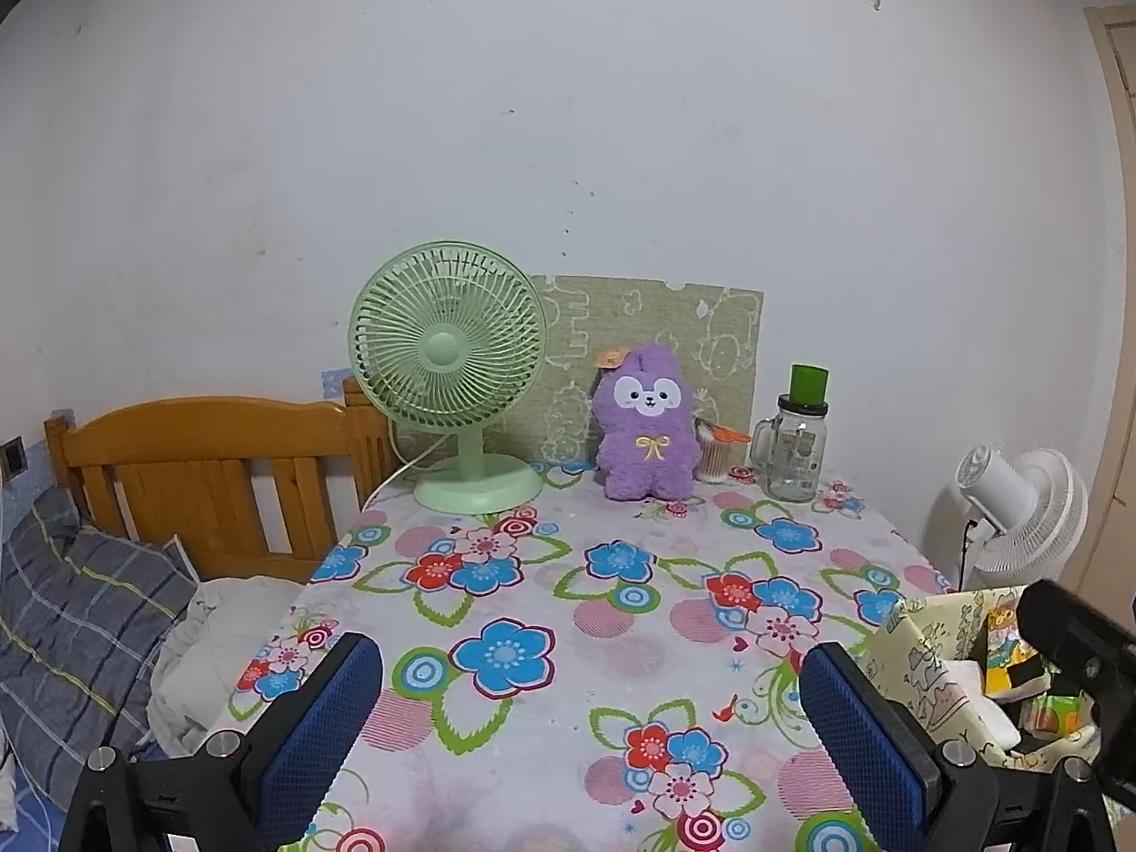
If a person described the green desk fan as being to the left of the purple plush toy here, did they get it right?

yes

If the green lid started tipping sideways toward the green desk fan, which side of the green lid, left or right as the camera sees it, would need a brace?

left

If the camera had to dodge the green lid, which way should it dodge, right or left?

left

